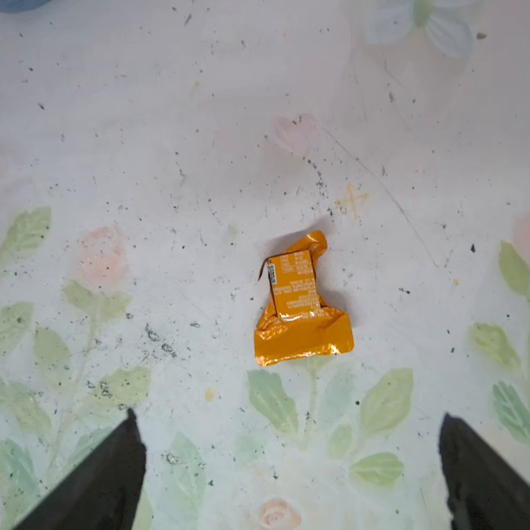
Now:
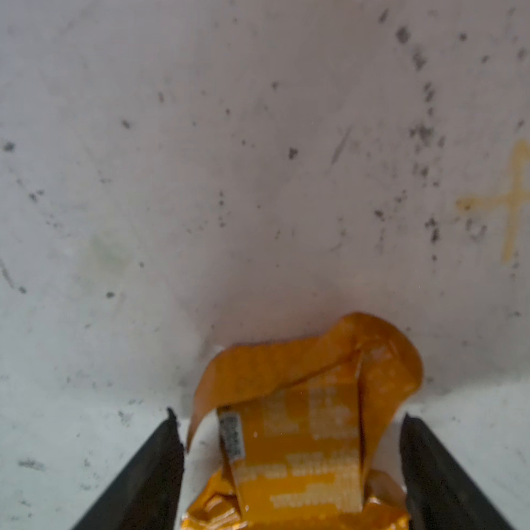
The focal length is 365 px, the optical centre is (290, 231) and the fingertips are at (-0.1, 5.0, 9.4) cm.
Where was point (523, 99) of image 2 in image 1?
[345, 172]
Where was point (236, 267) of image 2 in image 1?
[271, 230]
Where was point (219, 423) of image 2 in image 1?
[268, 270]
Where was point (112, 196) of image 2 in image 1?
[235, 211]
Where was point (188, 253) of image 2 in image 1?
[256, 227]
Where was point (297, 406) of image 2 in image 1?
[291, 260]
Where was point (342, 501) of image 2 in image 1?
[312, 304]
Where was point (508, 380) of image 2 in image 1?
[373, 267]
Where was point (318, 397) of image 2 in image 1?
[297, 256]
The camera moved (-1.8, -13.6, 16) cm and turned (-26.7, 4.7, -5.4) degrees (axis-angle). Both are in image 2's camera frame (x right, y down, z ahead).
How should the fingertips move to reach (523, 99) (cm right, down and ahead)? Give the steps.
Match in image 1: (345, 172)
Lens distortion: small
Without the rotation = (345, 172) rotated by (26.7, -4.7, 5.4) degrees = (338, -25)
Parallax in x = 338 - 523 = -185 px
Pixels from centre = 338 - 290 = 48 px
Depth = (focal length × move right - pixels from centre × move ahead) / parallax = (365 × (-1.8) - 48 × 16) / (-185) = (-657 - 768) / (-185) = -1425 / (-185) = 7.7 cm
Right of the camera ≈ 4.9 cm
Down from the camera ≈ -2.6 cm
Offset = (right, down, depth) - fingertips = (4.9, -2.6, 7.7) - (-0.1, 5.0, 9.4) = (5.0, -7.6, -1.7) cm
If I closed now, would that point be between the fingertips? no
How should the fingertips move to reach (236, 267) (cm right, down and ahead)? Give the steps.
Match in image 1: (271, 230)
Lens distortion: small
Without the rotation = (271, 230) rotated by (26.7, -4.7, 5.4) degrees = (245, 42)
Parallax in y = 42 - 267 = -225 px
Pixels from centre = 42 - 231 = -189 px
Depth = (focal length × move down - pixels from centre × move ahead) / parallax = (365 × (-13.6) - (-189) × 16) / (-225) = (-4964 - (-3024)) / (-225) = -1940 / (-225) = 8.6 cm
Right of the camera = (x - centre x) × depth / focal length = (236 - 290) × 8.6 / 365 = -1.3 cm
Down from the camera = (y - centre y) × depth / focal length = (267 - 231) × 8.6 / 365 = 0.8 cm
Offset = (right, down, depth) - fingertips = (-1.3, 0.8, 8.6) - (-0.1, 5.0, 9.4) = (-1.2, -4.2, -0.8) cm
If I closed now, would that point be between the fingertips? no
